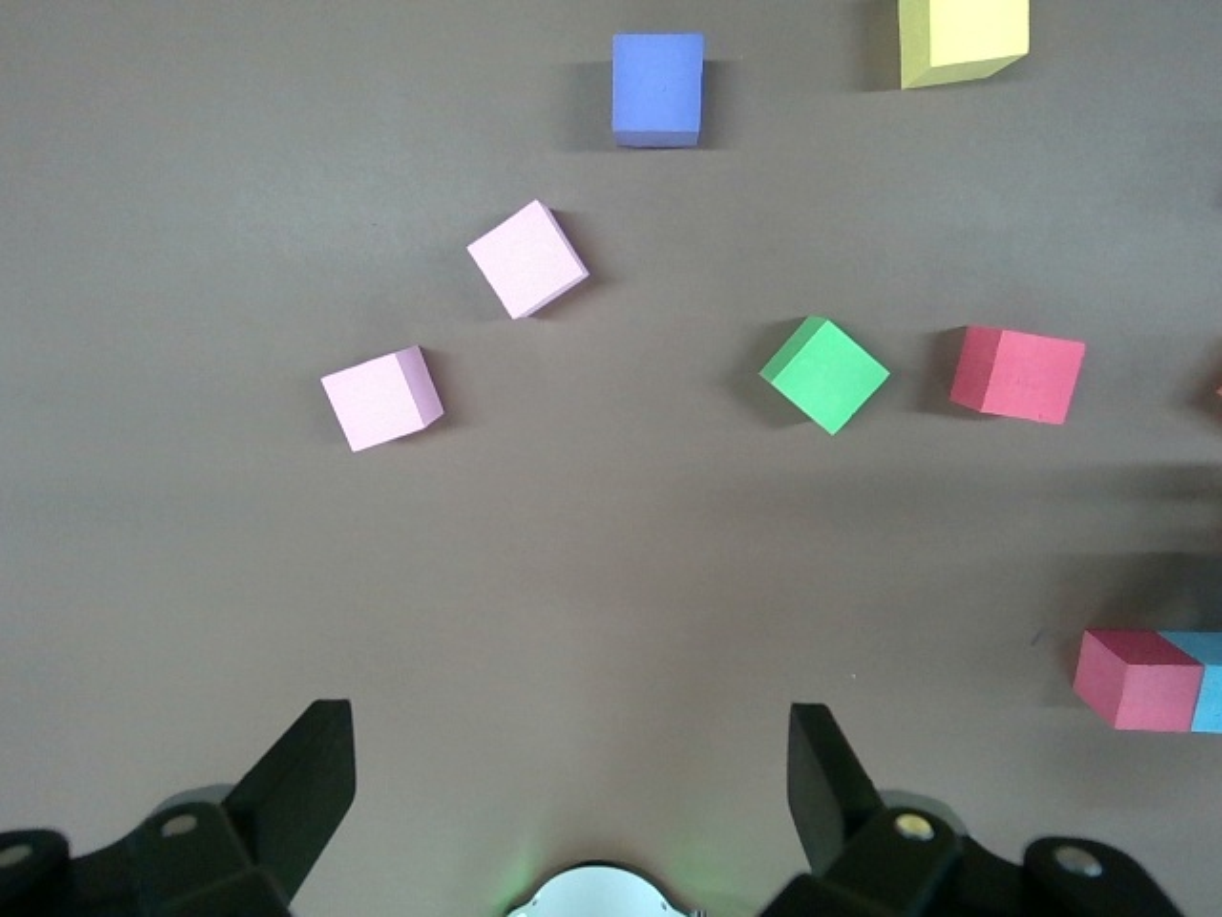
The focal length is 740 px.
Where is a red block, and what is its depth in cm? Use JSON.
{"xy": [1016, 373], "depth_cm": 52.8}
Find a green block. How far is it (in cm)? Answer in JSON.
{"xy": [821, 371], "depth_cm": 53.4}
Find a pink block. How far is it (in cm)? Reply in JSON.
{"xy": [384, 400], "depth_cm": 55.0}
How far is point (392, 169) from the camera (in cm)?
56.8
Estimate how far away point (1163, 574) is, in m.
0.623
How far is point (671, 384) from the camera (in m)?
0.601
